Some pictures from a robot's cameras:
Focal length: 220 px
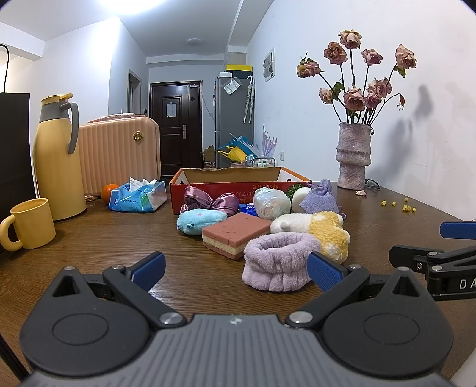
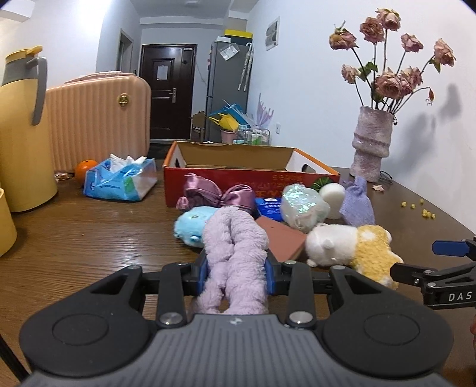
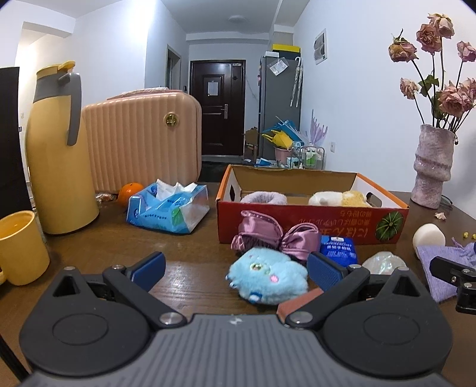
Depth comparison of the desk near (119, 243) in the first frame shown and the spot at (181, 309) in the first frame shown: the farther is the desk near (119, 243) in the first frame shown.
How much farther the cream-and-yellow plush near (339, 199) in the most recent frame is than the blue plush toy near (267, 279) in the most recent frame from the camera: 18.4 cm.
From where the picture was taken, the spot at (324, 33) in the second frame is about 106.7 cm away.
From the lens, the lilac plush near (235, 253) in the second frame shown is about 12.6 cm away.
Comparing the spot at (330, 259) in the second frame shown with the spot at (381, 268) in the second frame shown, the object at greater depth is the spot at (330, 259) in the second frame shown.
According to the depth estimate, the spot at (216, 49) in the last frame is 380.7 cm from the camera.
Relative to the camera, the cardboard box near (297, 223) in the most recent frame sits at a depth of 30.8 cm.
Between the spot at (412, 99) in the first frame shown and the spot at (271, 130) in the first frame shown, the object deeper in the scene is the spot at (271, 130) in the first frame shown.
